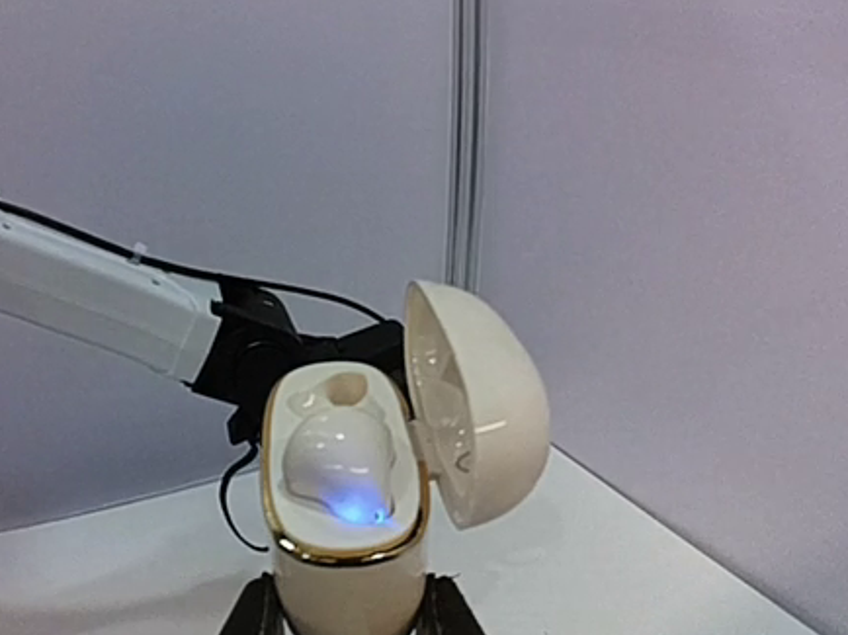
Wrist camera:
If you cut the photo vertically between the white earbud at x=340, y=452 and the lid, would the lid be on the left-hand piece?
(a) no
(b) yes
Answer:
a
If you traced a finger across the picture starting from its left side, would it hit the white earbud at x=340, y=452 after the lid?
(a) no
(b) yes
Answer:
a
